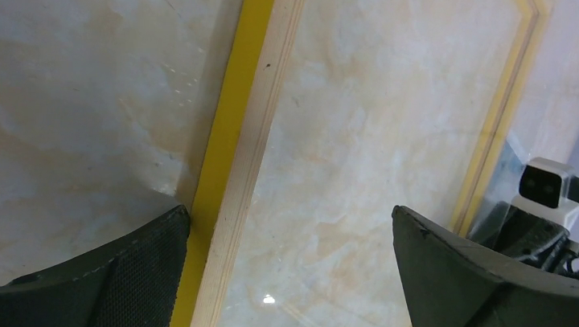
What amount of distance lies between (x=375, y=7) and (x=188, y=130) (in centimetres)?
12.9

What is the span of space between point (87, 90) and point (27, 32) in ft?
0.071

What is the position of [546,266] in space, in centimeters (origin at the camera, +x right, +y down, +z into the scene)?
(24.6, 9.8, 32.5)

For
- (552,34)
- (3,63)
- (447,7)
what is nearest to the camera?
(3,63)

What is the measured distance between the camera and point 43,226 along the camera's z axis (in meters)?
0.116

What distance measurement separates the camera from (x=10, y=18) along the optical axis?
9.7cm

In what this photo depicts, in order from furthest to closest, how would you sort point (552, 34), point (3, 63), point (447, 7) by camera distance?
1. point (552, 34)
2. point (447, 7)
3. point (3, 63)

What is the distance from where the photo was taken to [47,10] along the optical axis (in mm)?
102

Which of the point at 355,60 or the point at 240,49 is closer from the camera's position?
the point at 240,49

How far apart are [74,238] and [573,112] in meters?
0.834

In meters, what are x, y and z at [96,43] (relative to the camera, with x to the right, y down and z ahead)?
(-0.062, -0.039, 0.112)

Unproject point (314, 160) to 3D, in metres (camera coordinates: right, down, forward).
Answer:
(0.014, -0.002, 0.199)

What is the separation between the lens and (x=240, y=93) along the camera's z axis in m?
0.147

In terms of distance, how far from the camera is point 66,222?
0.121 meters

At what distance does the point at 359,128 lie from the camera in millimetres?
219

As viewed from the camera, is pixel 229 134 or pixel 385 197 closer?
pixel 229 134

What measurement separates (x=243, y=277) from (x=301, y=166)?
6.8cm

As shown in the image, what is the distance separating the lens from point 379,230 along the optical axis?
27.4cm

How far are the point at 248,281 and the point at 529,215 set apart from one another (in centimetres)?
31.8

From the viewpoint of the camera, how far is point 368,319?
1.016ft

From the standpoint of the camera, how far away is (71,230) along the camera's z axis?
0.123 m

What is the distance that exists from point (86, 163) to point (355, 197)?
0.166 m

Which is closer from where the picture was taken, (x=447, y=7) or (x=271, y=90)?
(x=271, y=90)
